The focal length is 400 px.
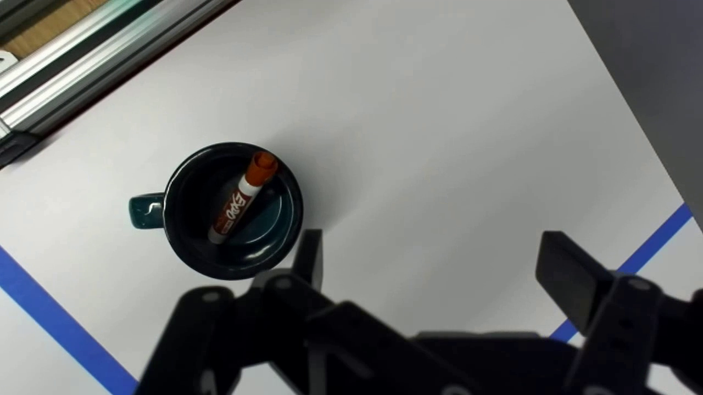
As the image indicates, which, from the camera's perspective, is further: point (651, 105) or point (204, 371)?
point (651, 105)

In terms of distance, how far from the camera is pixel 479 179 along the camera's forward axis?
45.1 centimetres

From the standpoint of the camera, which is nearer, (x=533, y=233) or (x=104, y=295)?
(x=104, y=295)

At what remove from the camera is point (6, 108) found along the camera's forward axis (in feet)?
1.020

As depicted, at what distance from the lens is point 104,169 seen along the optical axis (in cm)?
36.3

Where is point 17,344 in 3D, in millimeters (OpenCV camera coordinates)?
(-299, 130, 359)

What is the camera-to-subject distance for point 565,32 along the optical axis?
0.462 meters

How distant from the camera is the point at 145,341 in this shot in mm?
382

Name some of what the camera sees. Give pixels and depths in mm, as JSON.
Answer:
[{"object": "mug handle", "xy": [148, 211], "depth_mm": 304}, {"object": "marker", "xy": [241, 200], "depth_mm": 317}]

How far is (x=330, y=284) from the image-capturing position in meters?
0.419

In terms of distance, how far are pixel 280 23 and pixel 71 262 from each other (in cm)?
29.4

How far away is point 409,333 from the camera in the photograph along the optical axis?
0.444 metres

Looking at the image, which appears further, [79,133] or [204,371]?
[79,133]

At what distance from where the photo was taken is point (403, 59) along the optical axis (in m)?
0.420

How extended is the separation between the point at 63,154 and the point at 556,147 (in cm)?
50.6

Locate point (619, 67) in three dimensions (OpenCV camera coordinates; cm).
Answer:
(78.9, -39.1, 119.9)

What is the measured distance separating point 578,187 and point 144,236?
18.78 inches

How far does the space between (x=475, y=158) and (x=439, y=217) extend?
3.08 inches
